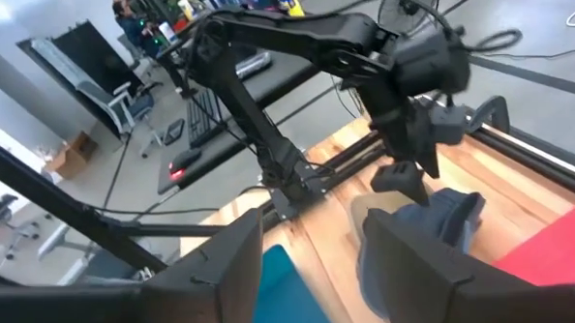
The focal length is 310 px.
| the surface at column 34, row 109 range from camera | 464.2 cm. |
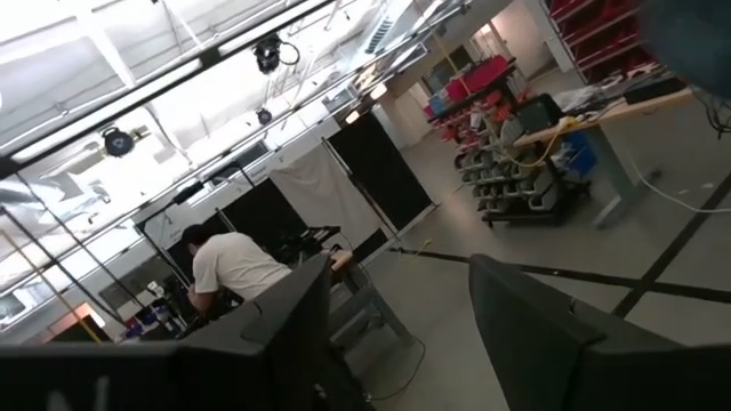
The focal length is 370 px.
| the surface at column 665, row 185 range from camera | 258.2 cm. |
